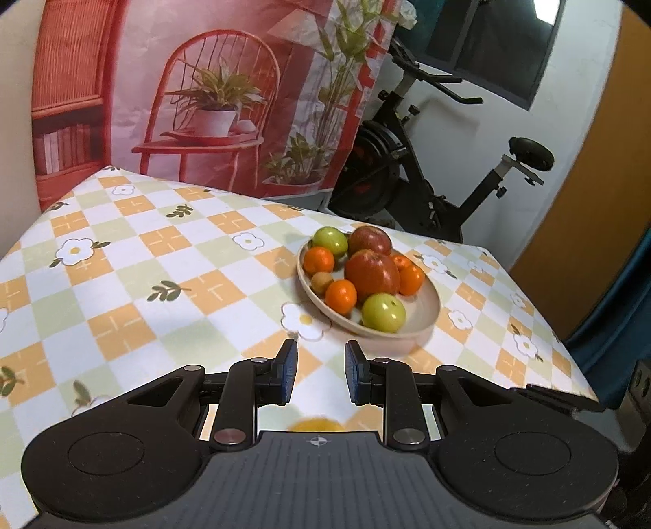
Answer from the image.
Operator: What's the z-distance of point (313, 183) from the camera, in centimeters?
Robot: Around 130.3 centimeters
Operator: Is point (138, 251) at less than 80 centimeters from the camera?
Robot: Yes
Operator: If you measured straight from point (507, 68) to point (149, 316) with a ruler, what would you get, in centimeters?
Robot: Around 178.1 centimeters
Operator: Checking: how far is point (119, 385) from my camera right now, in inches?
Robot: Around 7.8 inches
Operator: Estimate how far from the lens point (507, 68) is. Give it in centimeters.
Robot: Around 106.8 centimeters
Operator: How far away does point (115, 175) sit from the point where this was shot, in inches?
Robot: Around 17.6 inches
